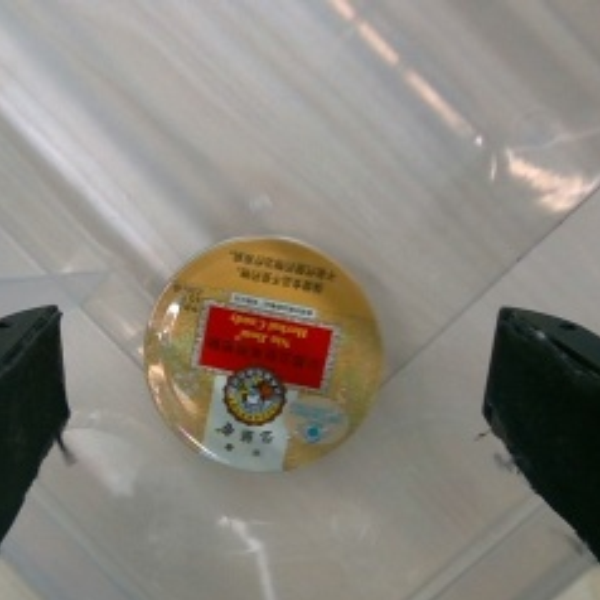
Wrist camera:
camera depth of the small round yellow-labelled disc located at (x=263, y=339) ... 6.0 inches
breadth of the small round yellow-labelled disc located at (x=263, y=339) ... 2.6 inches
